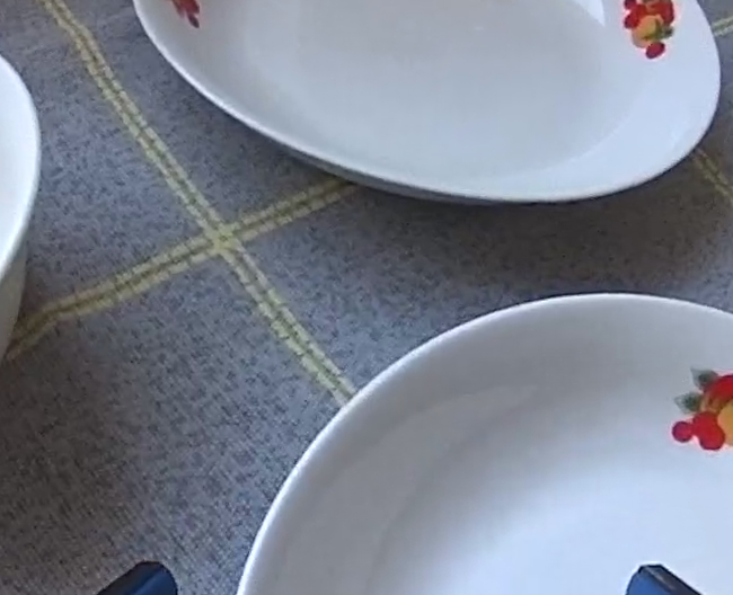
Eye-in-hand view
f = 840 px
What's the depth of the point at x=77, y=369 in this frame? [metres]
0.187

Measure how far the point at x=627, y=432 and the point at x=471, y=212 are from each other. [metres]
0.077

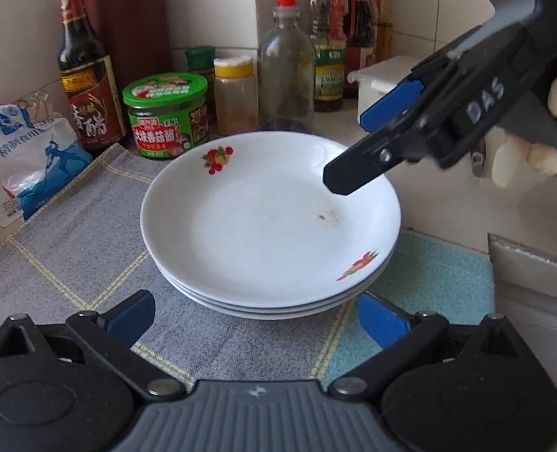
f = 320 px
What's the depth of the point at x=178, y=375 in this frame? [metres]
0.166

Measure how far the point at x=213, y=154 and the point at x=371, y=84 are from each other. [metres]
0.242

